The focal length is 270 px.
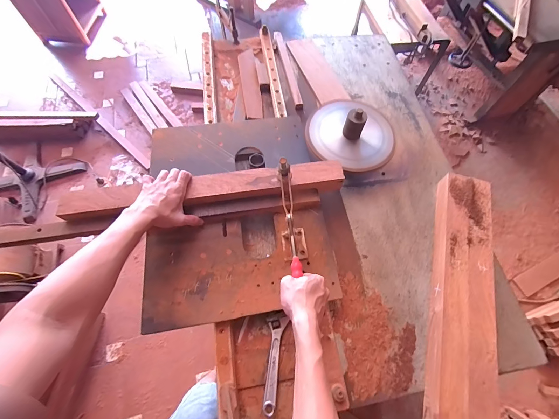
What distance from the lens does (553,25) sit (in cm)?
108.2

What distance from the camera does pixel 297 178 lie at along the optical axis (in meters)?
0.61

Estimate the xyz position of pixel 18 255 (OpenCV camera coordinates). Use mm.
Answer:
(-1157, 202, 1257)

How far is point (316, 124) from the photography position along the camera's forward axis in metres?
0.71

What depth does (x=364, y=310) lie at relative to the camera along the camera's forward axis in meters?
0.60

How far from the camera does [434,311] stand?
0.58 meters

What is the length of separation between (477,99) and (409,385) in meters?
2.21

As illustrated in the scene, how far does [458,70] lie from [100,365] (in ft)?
9.92

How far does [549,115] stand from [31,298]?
283.3cm

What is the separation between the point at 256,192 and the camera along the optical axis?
1.984 ft

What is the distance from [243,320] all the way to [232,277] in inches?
3.93

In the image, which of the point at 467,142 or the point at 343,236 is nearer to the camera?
the point at 343,236

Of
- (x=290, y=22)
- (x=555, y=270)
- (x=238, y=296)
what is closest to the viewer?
(x=238, y=296)

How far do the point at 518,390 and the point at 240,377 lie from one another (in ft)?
4.80

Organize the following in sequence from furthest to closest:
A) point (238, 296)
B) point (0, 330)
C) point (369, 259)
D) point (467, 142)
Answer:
point (467, 142) > point (369, 259) > point (238, 296) > point (0, 330)

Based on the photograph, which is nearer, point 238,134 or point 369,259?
point 369,259

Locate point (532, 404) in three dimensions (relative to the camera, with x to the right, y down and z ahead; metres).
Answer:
(1.153, 0.889, 1.193)

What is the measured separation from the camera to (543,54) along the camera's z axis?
1432mm

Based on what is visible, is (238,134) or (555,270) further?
(555,270)

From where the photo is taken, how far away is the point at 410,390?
53.5 centimetres

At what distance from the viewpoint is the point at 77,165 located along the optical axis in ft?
5.39

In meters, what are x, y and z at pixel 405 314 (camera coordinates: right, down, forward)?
(0.283, 0.234, 0.595)

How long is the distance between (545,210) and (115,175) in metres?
2.59
